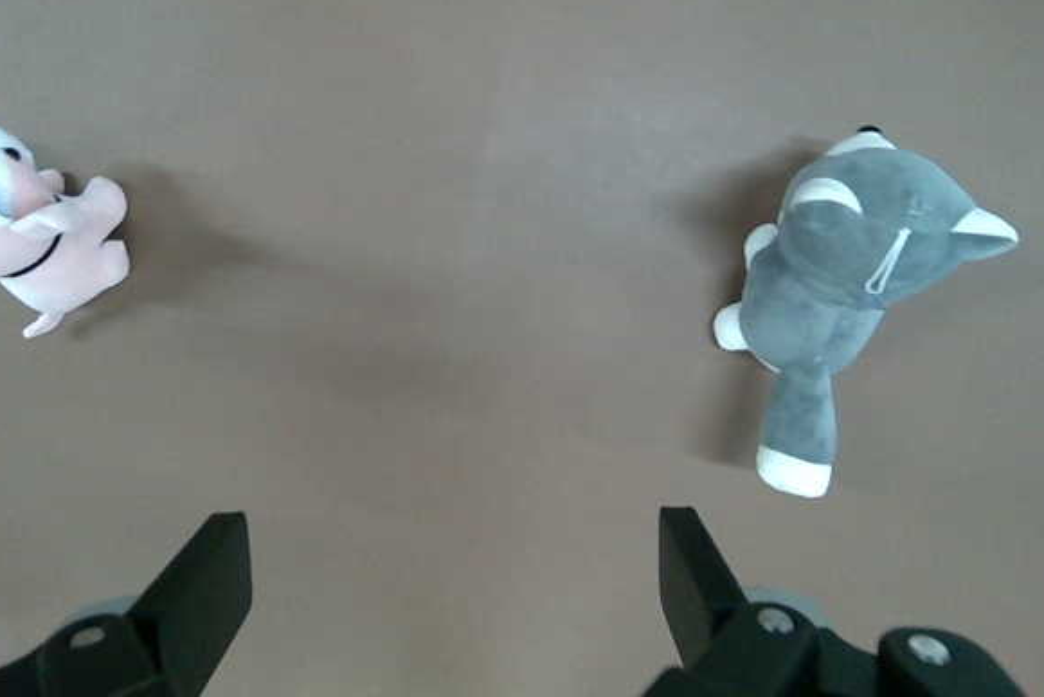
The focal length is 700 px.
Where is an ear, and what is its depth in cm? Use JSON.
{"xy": [983, 236], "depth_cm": 43.6}
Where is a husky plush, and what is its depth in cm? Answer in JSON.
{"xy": [875, 224], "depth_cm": 44.2}
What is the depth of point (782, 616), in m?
0.104
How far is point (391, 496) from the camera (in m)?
0.632
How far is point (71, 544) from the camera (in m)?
0.645
